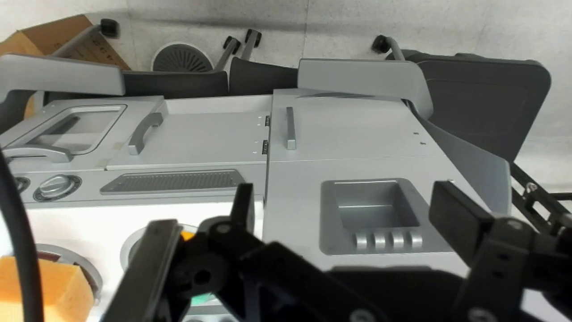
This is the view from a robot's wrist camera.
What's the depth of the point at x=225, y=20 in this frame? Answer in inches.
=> Approx. 45.6 inches
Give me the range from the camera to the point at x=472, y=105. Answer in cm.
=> Approx. 100.1 centimeters
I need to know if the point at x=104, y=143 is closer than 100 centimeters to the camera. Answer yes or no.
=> Yes
